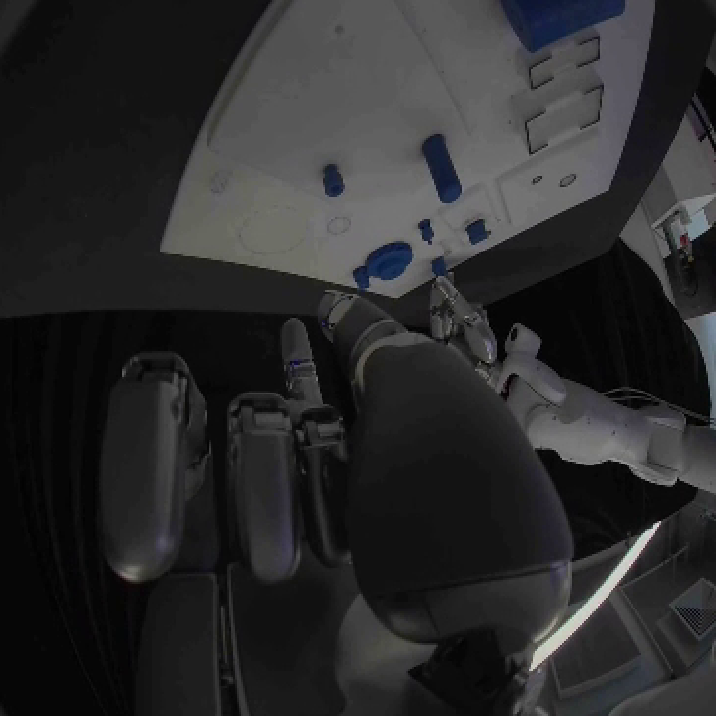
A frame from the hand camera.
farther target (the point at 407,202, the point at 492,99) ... the point at 407,202
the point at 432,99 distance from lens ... 13 cm
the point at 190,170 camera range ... 14 cm
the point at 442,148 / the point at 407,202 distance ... 9 cm
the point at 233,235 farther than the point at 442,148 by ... 6 cm
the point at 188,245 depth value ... 20 cm
